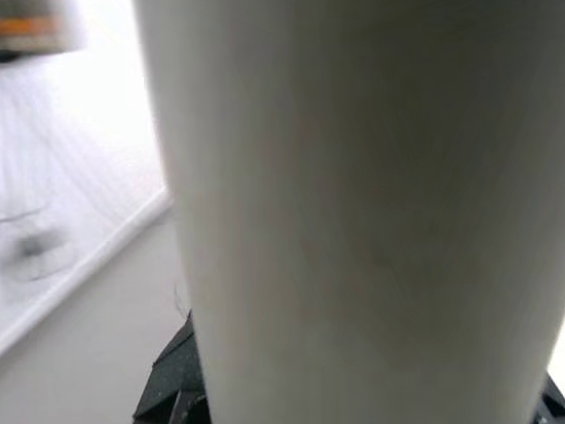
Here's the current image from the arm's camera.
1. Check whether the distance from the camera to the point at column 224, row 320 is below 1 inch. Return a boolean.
False
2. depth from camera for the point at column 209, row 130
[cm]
About 4.4 centimetres
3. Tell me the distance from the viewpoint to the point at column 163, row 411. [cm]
About 6.5 centimetres
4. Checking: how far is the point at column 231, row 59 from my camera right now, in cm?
About 4.0 centimetres
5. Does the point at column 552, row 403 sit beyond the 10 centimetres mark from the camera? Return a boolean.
False
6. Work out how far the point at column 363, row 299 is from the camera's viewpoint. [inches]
About 1.8 inches
